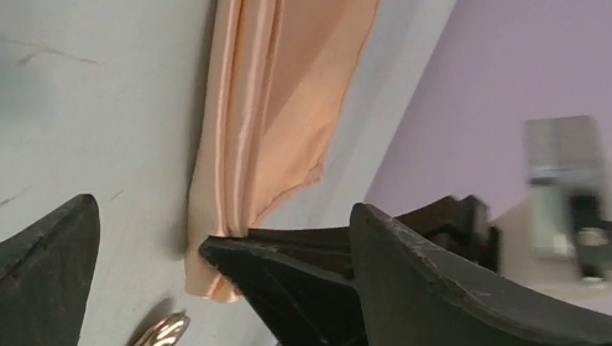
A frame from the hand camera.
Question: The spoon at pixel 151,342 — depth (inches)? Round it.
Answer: approximately 12 inches

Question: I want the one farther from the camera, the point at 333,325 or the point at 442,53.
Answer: the point at 442,53

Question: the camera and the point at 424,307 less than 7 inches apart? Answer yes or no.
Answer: yes

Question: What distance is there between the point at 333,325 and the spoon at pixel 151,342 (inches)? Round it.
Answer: approximately 4 inches

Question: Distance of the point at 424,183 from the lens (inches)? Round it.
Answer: approximately 34 inches

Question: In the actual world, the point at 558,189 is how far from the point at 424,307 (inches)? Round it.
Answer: approximately 4 inches

